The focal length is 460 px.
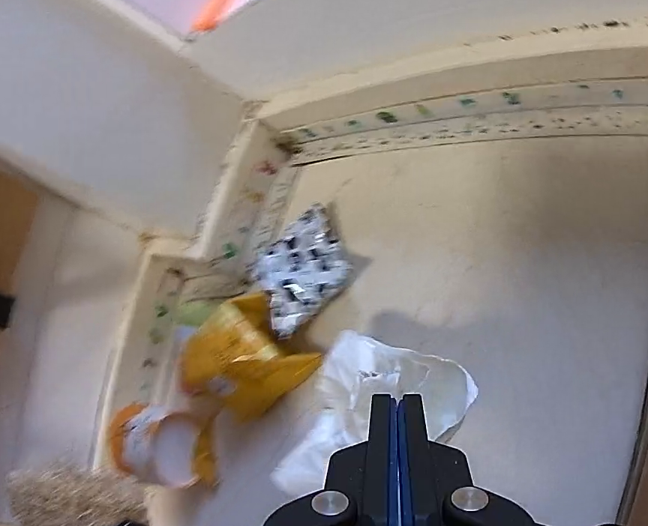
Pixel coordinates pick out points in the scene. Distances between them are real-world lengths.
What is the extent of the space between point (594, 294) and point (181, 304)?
1.072 feet

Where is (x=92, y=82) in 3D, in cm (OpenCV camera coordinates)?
(-15.0, -11.7, 25.8)

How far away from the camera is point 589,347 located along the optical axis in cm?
17.2

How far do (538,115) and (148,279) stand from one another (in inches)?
12.74

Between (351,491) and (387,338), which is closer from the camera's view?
(351,491)

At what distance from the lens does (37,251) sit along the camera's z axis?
1.074ft

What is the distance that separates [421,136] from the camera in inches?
10.61

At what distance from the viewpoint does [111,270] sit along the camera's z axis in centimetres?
37.5

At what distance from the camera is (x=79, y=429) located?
350mm

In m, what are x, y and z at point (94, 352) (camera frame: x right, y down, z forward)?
(-0.199, 0.072, 0.364)

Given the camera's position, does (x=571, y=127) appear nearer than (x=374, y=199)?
Yes

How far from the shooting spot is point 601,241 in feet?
0.595

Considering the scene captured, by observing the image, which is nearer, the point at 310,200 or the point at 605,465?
the point at 605,465

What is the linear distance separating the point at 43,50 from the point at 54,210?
145 millimetres

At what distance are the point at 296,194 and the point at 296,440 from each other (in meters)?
0.169

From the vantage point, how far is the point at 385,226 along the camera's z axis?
0.267m

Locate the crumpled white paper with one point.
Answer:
(371, 369)

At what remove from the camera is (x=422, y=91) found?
0.247 m
